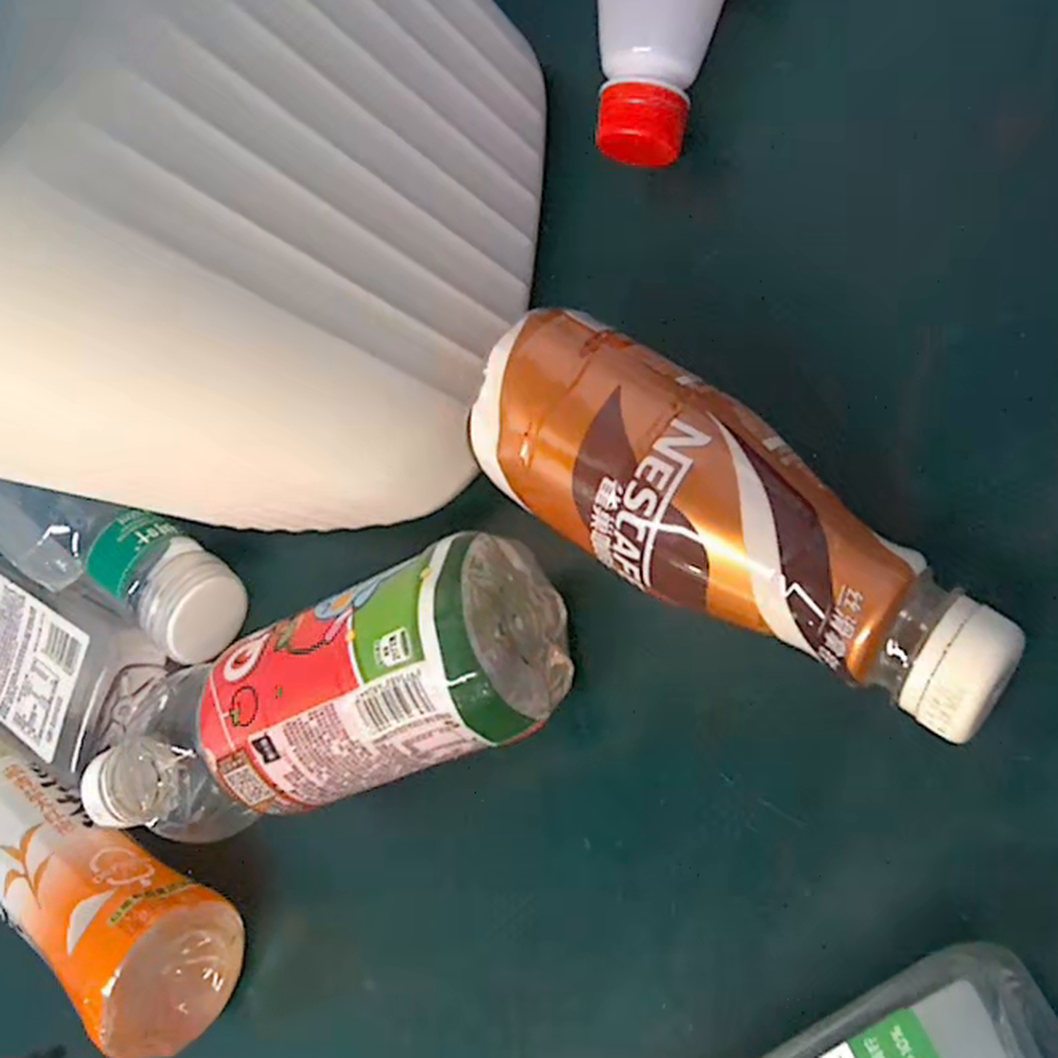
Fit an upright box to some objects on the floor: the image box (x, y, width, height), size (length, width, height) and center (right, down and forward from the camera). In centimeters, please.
orange plastic bottle: [470, 309, 554, 435]; [15.2, 5.3, 6.5]; [5.9, -0.1, 30.0] cm
white bottle red cap: [596, 80, 93, 88]; [2.4, 2.2, 3.1]; [4.4, -12.7, 36.7] cm

